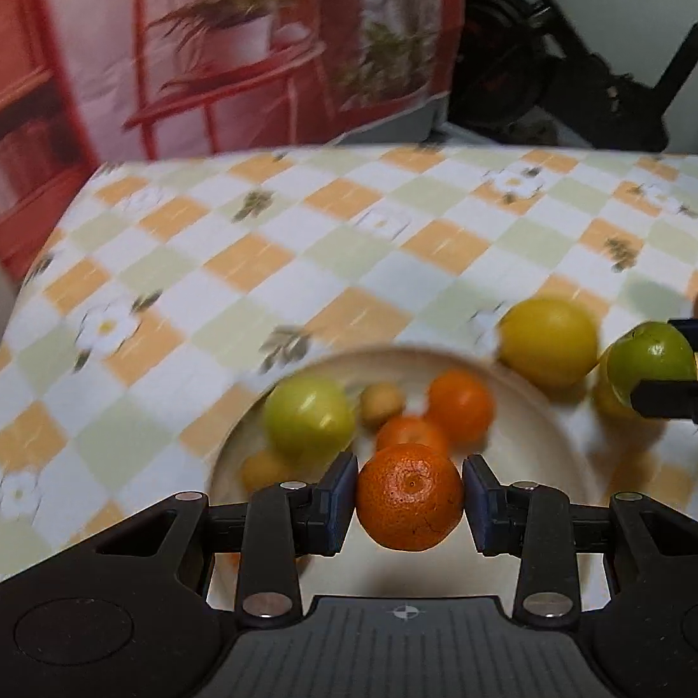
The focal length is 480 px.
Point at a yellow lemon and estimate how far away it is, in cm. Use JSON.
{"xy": [549, 342], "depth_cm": 27.1}
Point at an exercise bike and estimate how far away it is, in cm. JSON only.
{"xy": [603, 71], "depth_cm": 95.8}
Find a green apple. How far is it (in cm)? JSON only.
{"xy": [309, 417], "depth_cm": 22.8}
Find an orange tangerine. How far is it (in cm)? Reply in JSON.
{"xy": [411, 495], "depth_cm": 14.1}
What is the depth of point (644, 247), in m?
0.409
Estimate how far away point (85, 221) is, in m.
0.390
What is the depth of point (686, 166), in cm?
54.1
